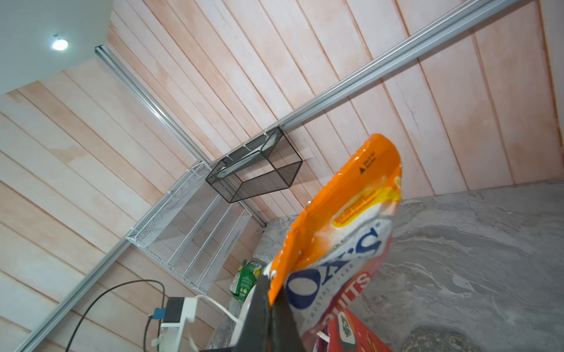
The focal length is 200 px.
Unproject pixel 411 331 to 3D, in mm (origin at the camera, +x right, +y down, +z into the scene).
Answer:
(273, 282, 373)

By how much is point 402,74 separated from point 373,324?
1.628 ft

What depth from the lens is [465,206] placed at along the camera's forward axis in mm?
459

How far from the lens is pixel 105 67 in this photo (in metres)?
0.727

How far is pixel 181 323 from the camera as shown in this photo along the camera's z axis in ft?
0.958

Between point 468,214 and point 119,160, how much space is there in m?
1.016

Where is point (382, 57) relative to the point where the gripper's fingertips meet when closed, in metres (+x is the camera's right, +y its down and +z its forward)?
(0.216, -0.253, 0.275)

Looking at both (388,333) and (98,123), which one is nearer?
(388,333)

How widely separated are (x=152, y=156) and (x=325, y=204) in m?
0.835

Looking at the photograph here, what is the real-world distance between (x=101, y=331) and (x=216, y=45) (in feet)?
2.771

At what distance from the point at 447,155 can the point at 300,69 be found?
0.394 m

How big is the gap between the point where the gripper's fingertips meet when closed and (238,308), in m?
0.751

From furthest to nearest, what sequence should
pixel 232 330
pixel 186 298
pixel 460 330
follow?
pixel 232 330
pixel 460 330
pixel 186 298

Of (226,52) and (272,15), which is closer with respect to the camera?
(272,15)

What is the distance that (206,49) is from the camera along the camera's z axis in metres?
0.571

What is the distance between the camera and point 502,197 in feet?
1.393

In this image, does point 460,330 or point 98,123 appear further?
point 98,123

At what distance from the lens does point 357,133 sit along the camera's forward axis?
526mm

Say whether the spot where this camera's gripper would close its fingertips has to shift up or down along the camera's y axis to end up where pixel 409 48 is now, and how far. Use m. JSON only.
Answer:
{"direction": "up", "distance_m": 0.253}

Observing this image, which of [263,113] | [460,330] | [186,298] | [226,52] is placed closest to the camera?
[186,298]

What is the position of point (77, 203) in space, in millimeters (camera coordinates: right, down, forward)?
(-583, 88, 605)

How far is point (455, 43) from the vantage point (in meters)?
0.344

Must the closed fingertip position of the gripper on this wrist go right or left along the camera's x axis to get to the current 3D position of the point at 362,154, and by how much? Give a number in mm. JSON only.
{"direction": "right", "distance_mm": 42}

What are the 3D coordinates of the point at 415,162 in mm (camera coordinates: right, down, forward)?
(375, -24, 500)

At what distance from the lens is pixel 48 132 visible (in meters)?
0.596

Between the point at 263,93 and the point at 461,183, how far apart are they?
0.549 meters

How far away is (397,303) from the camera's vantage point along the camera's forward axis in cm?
41.7
